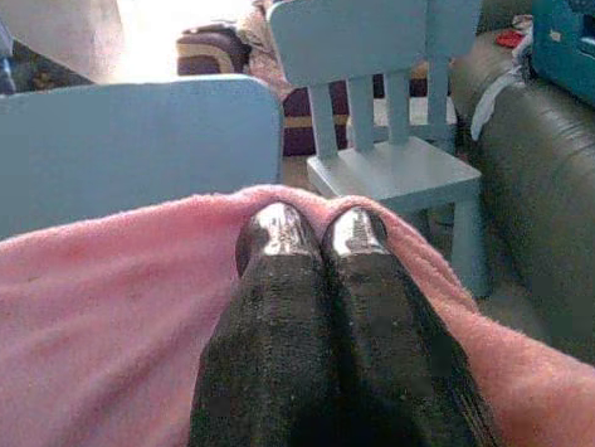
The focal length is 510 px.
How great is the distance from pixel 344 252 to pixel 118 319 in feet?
0.156

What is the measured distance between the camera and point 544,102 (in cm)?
90.6

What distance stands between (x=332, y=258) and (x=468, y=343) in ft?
0.091

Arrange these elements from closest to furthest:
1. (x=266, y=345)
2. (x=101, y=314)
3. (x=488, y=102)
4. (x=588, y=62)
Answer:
(x=266, y=345), (x=101, y=314), (x=588, y=62), (x=488, y=102)

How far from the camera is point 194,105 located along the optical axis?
0.445m

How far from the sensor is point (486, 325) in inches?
3.66

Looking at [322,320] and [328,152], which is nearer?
[322,320]

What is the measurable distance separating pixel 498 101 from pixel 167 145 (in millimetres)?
836

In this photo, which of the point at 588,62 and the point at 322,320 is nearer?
the point at 322,320

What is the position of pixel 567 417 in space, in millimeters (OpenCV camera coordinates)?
(37, 26, 73)

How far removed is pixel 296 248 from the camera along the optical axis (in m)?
0.080

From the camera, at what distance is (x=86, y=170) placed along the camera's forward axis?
47.0 centimetres

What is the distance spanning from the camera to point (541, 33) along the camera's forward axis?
3.144ft

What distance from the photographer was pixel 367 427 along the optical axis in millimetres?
59

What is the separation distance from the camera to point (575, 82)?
839 millimetres

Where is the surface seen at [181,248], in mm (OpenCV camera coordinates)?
(-25, 5, 109)

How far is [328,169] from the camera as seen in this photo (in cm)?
113.1

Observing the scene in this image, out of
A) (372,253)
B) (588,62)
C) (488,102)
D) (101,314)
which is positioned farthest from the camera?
(488,102)

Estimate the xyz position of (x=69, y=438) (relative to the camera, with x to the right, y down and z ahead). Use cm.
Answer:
(-3.6, 3.4, 8.1)

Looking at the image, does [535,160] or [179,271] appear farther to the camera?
[535,160]

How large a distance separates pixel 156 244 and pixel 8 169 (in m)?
0.443

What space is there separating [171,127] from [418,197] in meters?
0.644

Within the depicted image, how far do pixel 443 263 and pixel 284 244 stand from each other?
5.0cm
